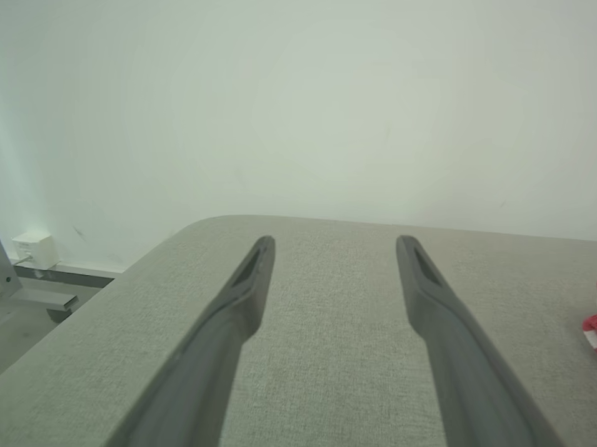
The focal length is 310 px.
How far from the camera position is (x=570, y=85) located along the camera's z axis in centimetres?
50.0

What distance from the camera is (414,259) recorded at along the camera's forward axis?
0.09 metres

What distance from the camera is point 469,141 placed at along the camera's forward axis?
573 mm

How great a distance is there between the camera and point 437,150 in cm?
59.2

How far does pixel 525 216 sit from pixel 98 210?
1.01 meters

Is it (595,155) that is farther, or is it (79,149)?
(79,149)

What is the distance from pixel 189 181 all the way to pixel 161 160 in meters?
0.08

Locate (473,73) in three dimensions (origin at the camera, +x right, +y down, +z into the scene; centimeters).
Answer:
(32.3, -28.0, 53.2)

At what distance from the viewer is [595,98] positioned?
496 millimetres

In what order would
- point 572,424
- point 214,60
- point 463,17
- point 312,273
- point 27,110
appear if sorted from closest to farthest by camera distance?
point 572,424 → point 312,273 → point 463,17 → point 214,60 → point 27,110

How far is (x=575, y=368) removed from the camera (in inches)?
8.68

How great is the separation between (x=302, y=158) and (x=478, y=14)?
41.1cm

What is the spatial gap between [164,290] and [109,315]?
57mm

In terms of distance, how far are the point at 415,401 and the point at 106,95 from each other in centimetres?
80.7

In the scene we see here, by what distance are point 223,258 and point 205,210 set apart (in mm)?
363

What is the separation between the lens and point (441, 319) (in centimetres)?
7.4

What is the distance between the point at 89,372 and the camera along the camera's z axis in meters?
0.26

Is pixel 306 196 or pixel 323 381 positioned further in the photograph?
pixel 306 196

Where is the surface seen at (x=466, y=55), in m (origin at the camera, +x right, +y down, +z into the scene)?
(0.304, -0.309, 0.525)

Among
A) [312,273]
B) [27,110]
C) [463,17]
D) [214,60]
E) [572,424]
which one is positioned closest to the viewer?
[572,424]

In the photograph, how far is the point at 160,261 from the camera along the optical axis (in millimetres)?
422

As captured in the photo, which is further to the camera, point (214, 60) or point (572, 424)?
point (214, 60)

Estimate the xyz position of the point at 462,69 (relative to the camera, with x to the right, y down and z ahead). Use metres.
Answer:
(0.302, -0.287, 0.534)
